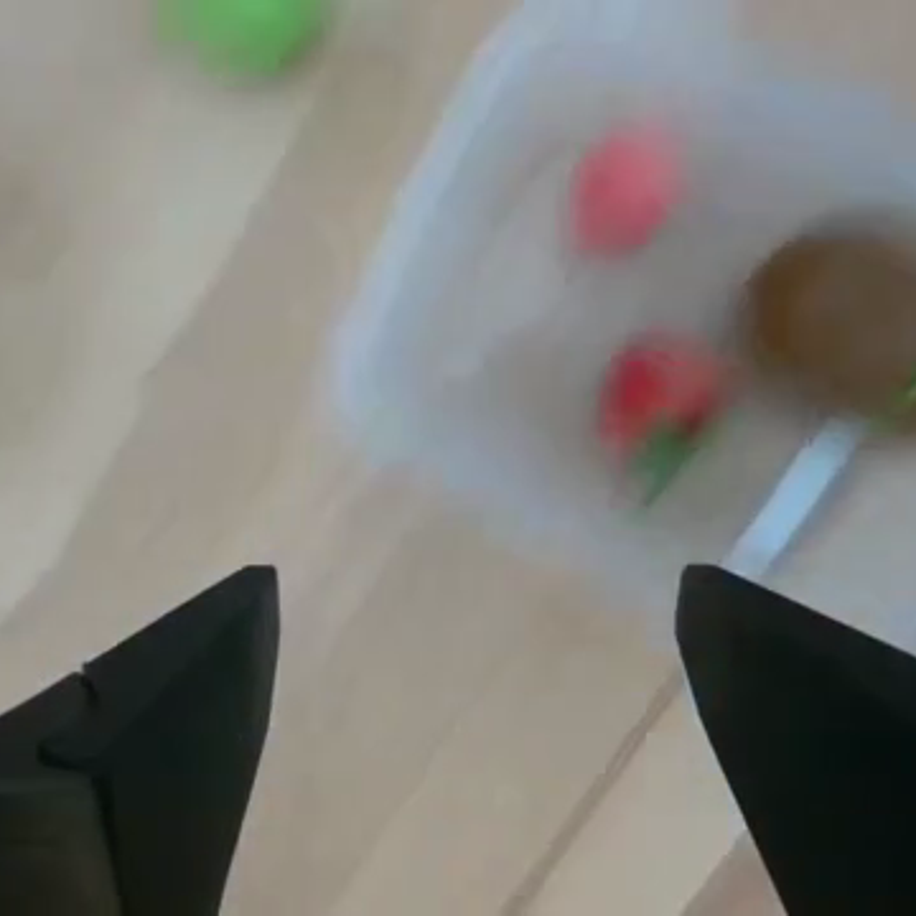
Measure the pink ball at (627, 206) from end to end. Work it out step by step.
Actual span ≈ 3.6 cm
Edge pixels: (627, 128), (627, 250)
Apparent span = 250 - 128 = 122 px
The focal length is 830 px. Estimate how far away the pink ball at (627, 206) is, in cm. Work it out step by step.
Distance = focal length × actual span / apparent span = 830 × 3.6 / 122 = 24.5 cm
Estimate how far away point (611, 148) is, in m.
0.23
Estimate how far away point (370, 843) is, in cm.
27.1
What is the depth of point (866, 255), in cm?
19.2
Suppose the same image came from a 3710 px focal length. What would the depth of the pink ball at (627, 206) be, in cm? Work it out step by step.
Distance = focal length × actual span / apparent span = 3710 × 3.6 / 122 = 109.5 cm
